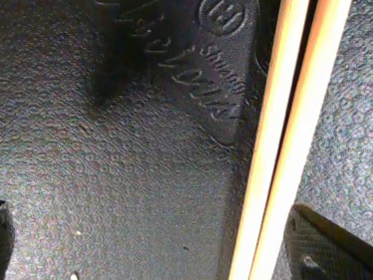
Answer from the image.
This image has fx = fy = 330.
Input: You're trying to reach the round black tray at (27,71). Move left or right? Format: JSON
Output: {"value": "left"}
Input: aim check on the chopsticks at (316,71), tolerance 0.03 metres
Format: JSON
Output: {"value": false}
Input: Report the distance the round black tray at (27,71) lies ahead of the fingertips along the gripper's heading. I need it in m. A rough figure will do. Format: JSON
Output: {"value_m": 0.03}
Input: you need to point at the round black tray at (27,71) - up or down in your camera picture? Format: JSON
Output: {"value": "up"}
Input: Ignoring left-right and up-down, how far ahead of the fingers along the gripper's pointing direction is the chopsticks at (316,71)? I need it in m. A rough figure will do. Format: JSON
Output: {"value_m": 0.02}
